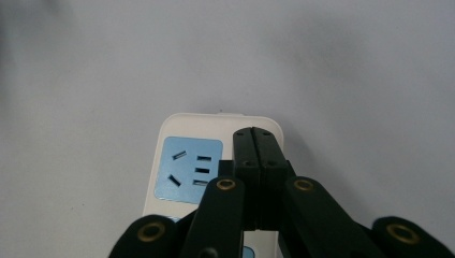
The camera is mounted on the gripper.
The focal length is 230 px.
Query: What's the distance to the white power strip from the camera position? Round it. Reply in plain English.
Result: It's about 5 inches away.
